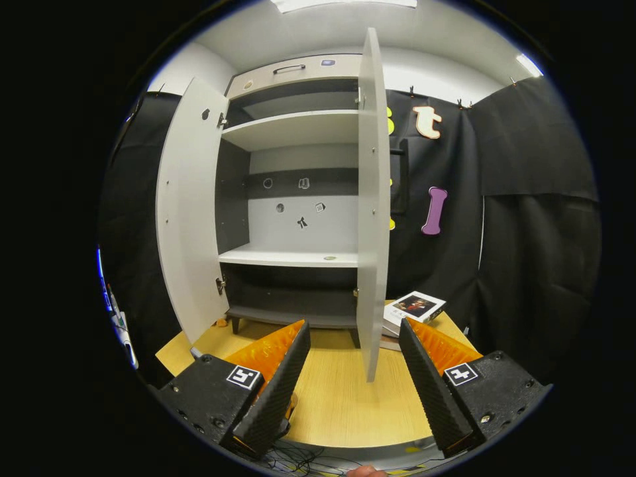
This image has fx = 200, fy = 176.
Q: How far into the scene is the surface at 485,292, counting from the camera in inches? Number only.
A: 32.4
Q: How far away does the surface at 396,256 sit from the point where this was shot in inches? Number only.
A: 40.1
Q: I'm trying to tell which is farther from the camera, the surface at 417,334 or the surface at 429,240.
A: surface at 429,240
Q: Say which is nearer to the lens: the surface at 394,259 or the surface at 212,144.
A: surface at 212,144
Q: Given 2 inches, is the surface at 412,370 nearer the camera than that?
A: no
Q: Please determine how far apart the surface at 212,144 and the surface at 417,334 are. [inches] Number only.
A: 29.5
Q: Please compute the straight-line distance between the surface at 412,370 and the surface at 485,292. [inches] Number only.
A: 47.6
